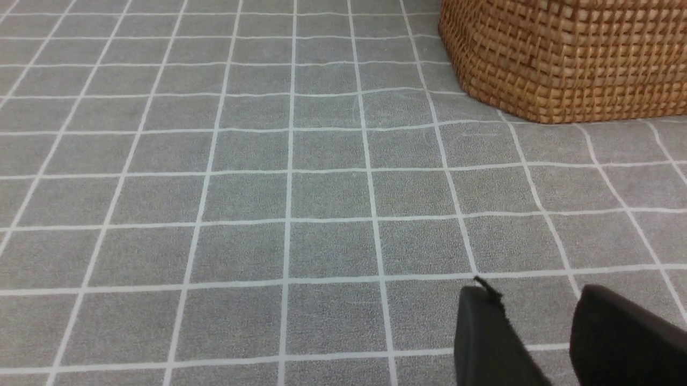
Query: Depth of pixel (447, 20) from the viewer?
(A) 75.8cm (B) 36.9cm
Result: B
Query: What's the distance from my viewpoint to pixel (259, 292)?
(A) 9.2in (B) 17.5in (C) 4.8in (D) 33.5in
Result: A
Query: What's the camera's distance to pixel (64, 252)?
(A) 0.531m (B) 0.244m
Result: B
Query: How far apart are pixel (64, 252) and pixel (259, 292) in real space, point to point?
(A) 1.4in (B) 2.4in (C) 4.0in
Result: C
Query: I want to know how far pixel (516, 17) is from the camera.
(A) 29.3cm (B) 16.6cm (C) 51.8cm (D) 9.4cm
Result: A
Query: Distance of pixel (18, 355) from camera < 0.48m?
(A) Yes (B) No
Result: A
